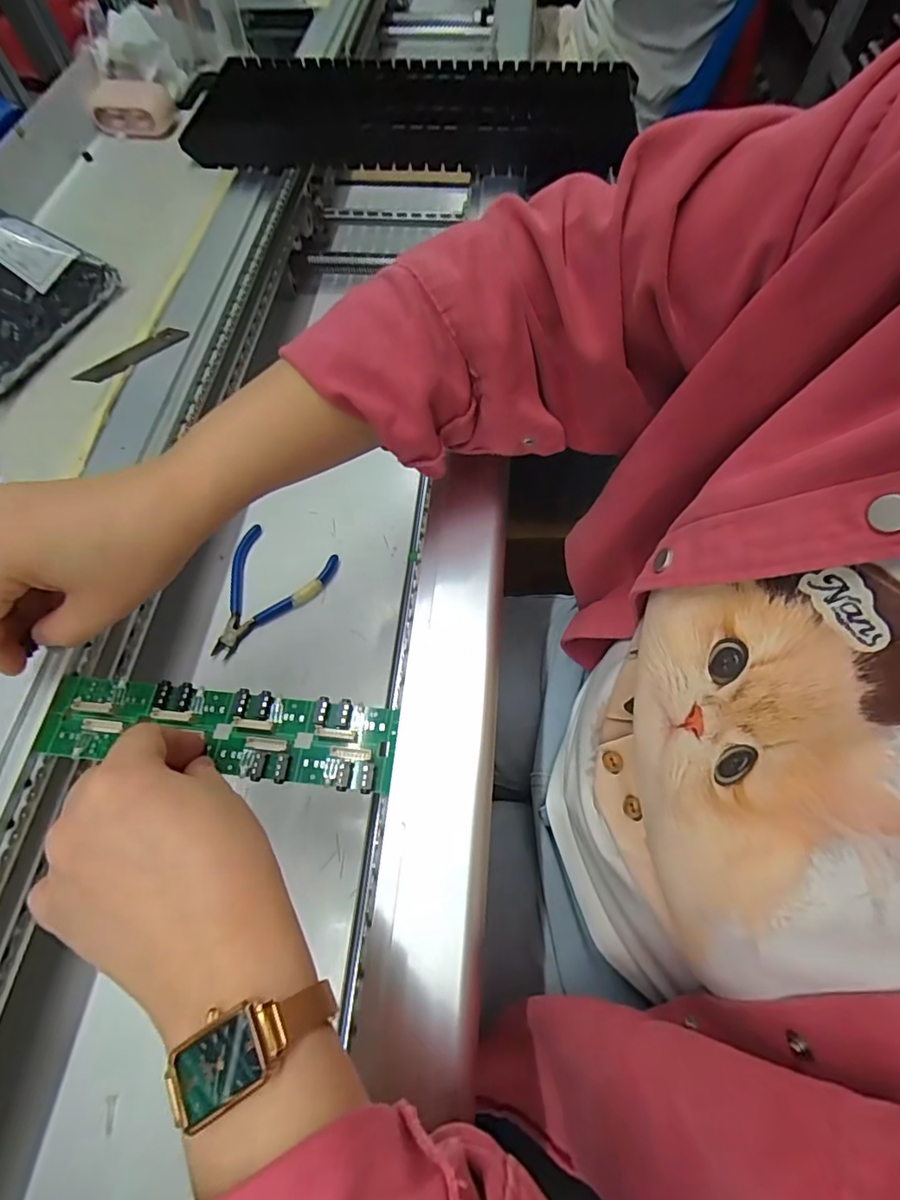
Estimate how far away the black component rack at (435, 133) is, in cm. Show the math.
Edge pixels: (189, 119), (635, 133)
Physical span ≈ 41.7 cm
Span in the image = √((635 − 189)² + (133 − 119)²) = 446 px
Focal length ≈ 530 px
Depth = focal length × physical span ÷ span in the image = 530 × 41.7 ÷ 446 = 49.6 cm
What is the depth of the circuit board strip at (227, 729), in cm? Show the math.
Edge pixels: (47, 711), (394, 751)
Physical span ≈ 18.1 cm
Span in the image = √((394 − 47)² + (751 − 711)²) = 349 px
Depth = focal length × physical span ÷ span in the image = 530 × 18.1 ÷ 349 = 27.5 cm
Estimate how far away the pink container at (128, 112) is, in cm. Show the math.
Edge pixels: (88, 106), (178, 111)
Physical span ≈ 8.6 cm
Span in the image = √((178 − 88)² + (111 − 106)²) = 90 px
Depth = focal length × physical span ÷ span in the image = 530 × 8.6 ÷ 90 = 50.6 cm
